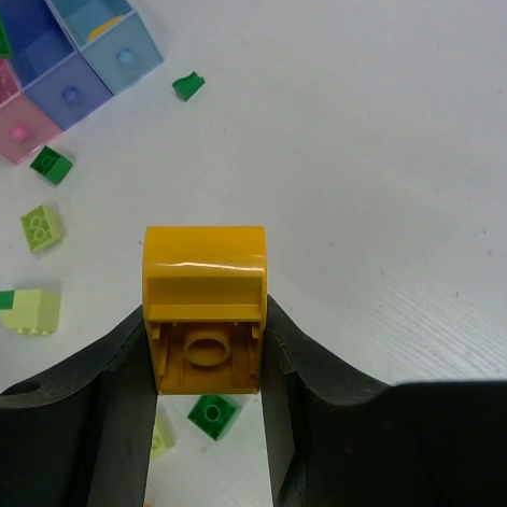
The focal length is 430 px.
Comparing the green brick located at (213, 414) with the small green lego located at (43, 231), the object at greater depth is the small green lego.
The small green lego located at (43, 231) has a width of 0.038 metres.
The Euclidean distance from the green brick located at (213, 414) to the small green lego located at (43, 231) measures 0.264 metres.
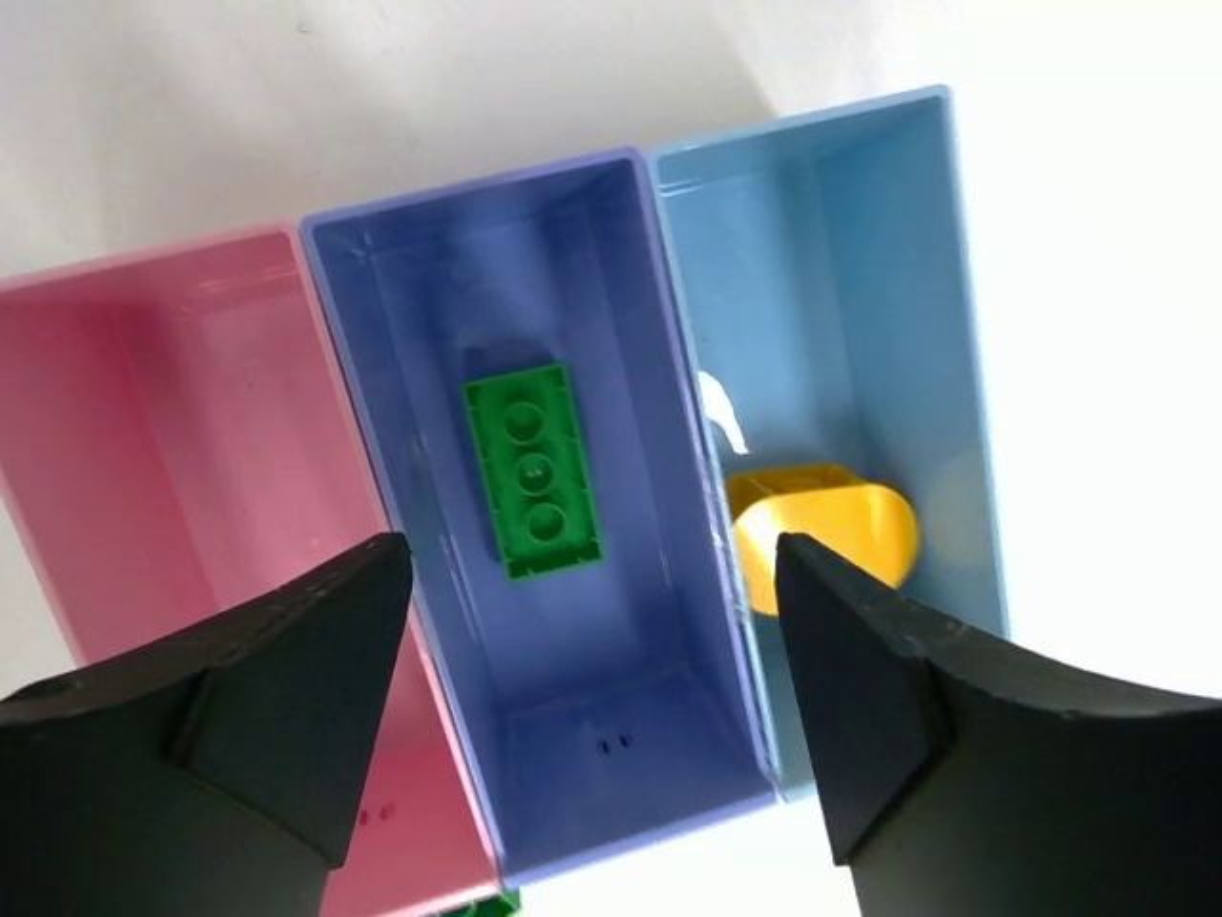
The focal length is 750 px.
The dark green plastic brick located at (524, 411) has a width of 0.032 metres.
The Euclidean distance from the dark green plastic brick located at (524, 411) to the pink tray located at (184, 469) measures 0.103 metres.
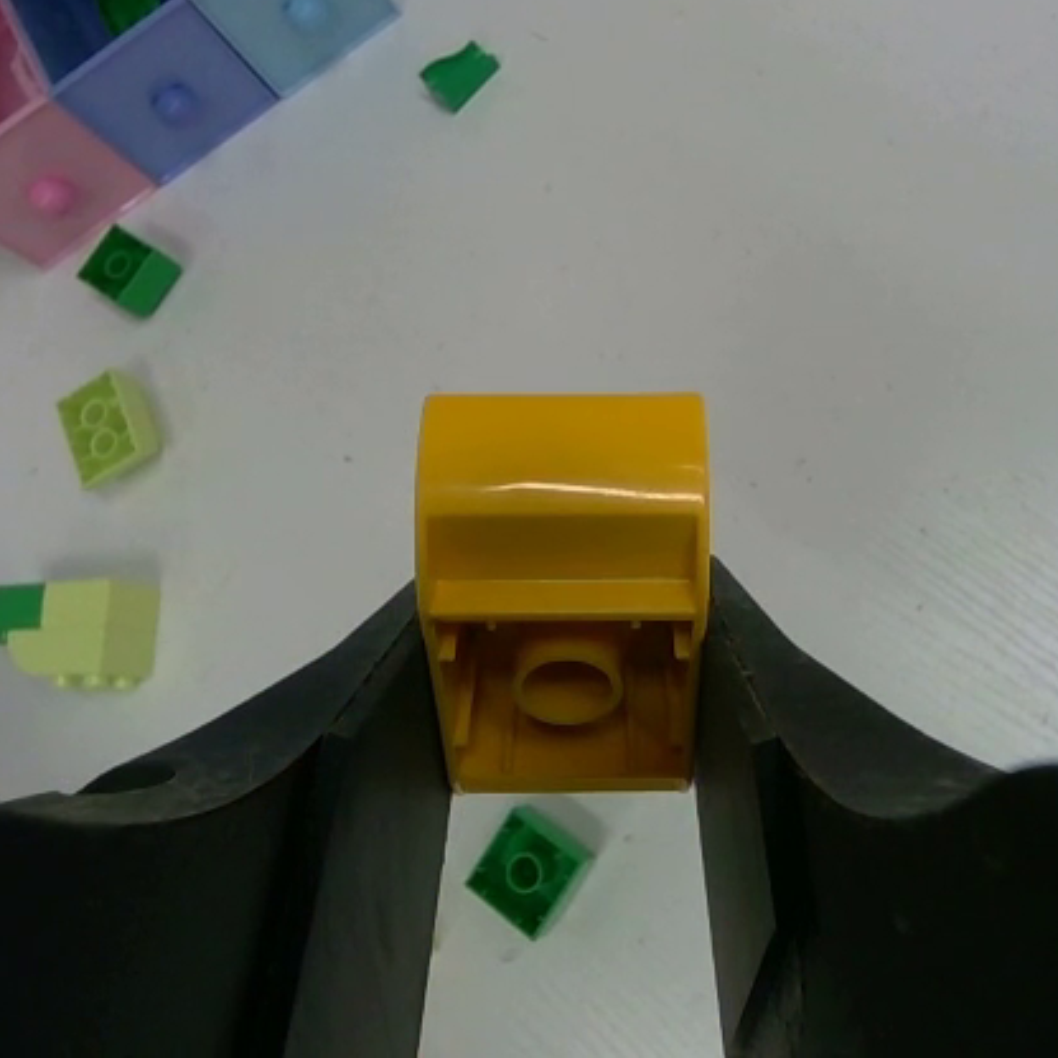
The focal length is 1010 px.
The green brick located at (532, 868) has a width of 0.034 metres.
